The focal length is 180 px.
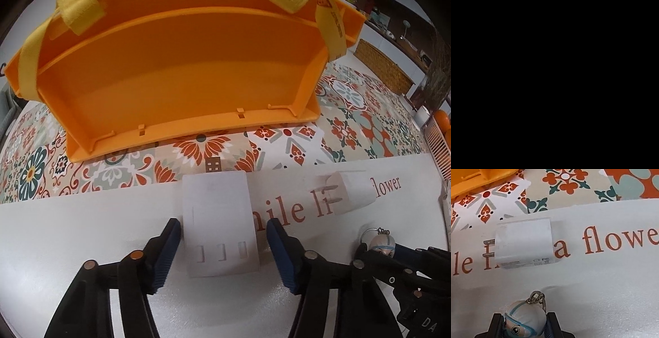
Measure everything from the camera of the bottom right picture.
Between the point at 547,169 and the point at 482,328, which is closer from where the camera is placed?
the point at 482,328

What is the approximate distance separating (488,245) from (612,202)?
128 mm

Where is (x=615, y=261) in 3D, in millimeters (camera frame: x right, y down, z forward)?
(52, 6, 148)

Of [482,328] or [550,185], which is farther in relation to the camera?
[550,185]

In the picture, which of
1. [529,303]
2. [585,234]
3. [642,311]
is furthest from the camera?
[585,234]

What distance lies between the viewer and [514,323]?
9.4 cm

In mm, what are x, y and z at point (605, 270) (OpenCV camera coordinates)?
(42, 13, 146)

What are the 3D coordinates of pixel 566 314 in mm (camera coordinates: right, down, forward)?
(10, 47, 136)

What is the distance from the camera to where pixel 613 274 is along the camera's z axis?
144 millimetres

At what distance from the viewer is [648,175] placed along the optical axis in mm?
181

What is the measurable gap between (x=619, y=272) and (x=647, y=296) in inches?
1.28

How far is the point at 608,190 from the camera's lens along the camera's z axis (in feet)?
0.578

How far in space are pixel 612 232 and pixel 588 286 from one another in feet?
0.176

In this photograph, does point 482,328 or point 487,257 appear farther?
point 487,257

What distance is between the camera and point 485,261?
0.160m

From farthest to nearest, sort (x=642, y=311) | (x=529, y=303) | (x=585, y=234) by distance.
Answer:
(x=585, y=234), (x=642, y=311), (x=529, y=303)

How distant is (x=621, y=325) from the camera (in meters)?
0.129

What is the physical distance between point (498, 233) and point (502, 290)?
48 mm

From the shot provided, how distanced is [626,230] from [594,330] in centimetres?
9.2

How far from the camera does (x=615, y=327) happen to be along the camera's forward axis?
0.128 meters

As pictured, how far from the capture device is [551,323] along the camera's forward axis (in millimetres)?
98

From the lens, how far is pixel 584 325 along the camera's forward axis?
0.132 meters

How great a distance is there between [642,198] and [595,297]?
0.377ft
